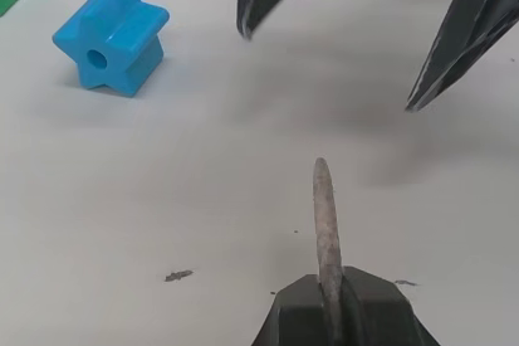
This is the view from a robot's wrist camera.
Q1. Let's figure out how wide the small bright-blue plastic block is.
A1. 0.038 m

Q2. Depth estimate for the small bright-blue plastic block, please.
A2. 0.169 m

